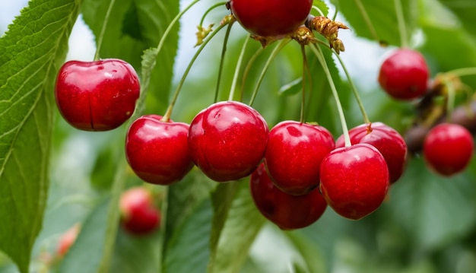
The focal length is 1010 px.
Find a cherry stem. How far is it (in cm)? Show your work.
Location: (334, 93)
Opposite edges: (316, 44), (350, 144)
Apparent size = sqrt((350 - 316)**2 + (144 - 44)**2) = 106 px
True size ~ 3.3 cm
Depth = focal length * true size / apparent size = 1010 * 3.3 / 106 = 31.4 cm
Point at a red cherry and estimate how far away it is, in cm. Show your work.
Location: (96, 93)
Opposite edges: (55, 96), (139, 90)
Apparent size = sqrt((139 - 55)**2 + (96 - 90)**2) = 84 px
True size ~ 2.5 cm
Depth = focal length * true size / apparent size = 1010 * 2.5 / 84 = 30.1 cm
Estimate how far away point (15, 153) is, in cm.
31.8
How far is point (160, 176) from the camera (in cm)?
30.2
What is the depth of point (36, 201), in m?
0.339
